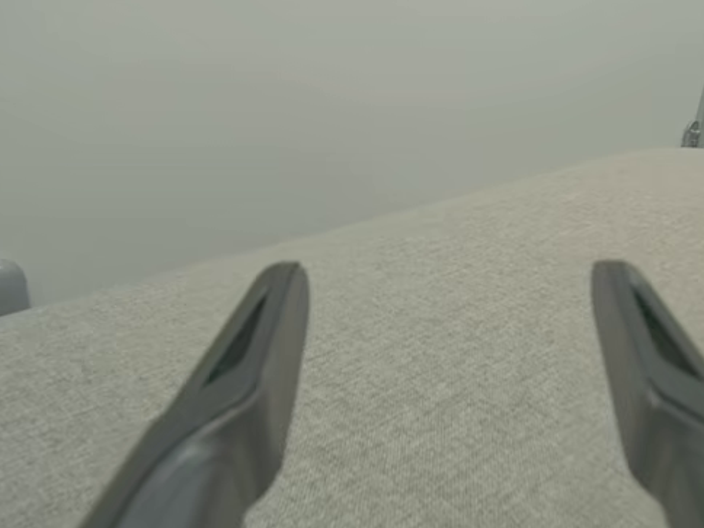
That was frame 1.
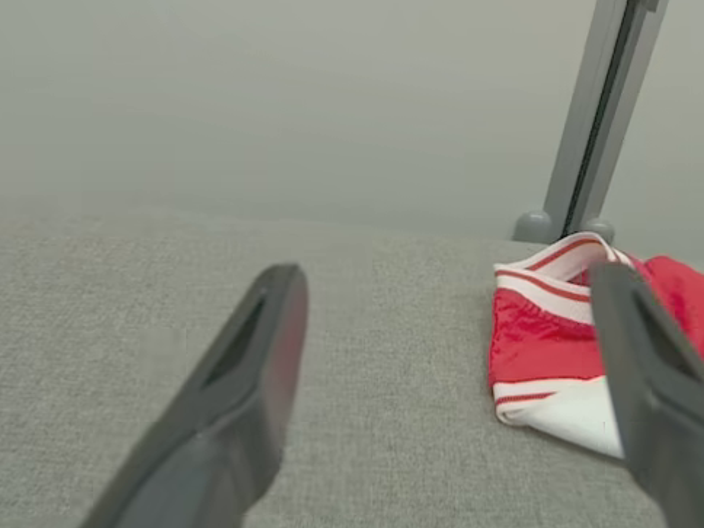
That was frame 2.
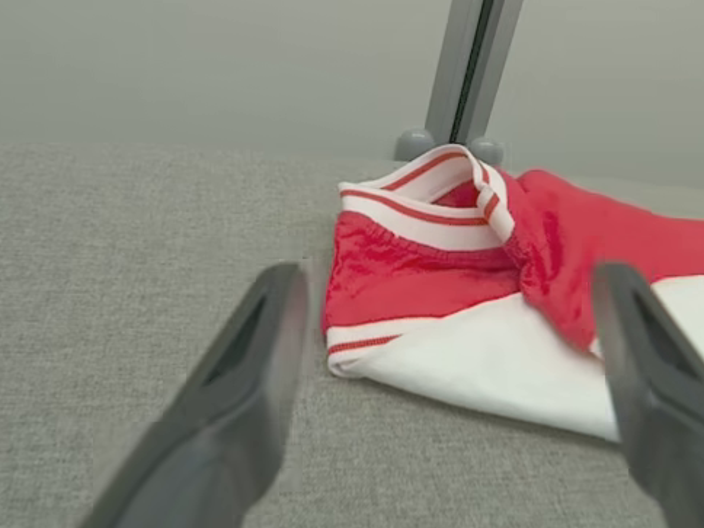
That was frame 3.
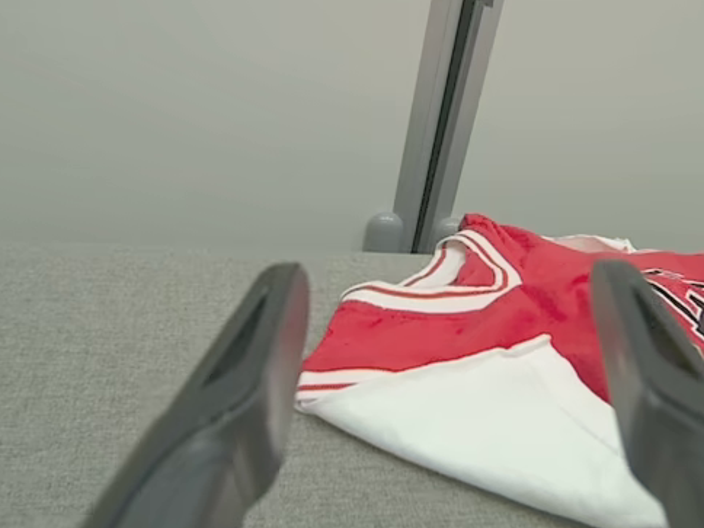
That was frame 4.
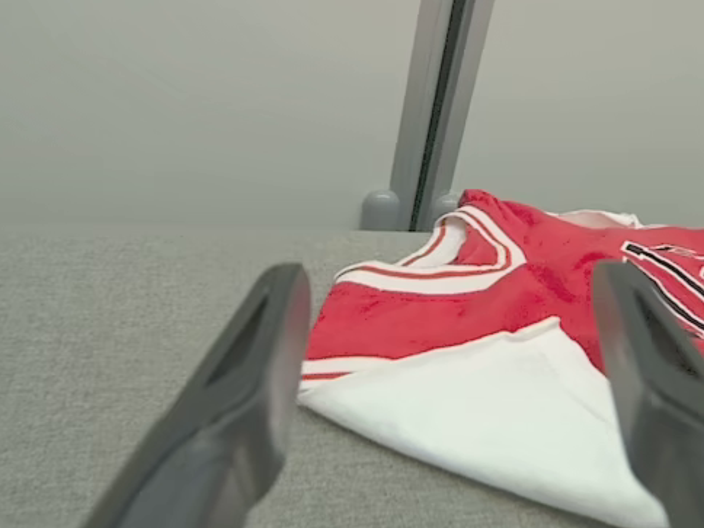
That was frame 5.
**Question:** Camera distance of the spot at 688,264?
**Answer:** 337 millimetres.

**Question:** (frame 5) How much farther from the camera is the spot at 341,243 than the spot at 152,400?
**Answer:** 132 millimetres.

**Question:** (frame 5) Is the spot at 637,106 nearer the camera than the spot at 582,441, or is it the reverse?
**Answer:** The spot at 582,441.

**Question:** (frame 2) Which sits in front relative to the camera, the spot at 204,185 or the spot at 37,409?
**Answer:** The spot at 37,409.

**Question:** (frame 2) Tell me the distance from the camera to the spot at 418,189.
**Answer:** 748 millimetres.

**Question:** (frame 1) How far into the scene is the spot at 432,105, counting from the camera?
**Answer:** 727 millimetres.

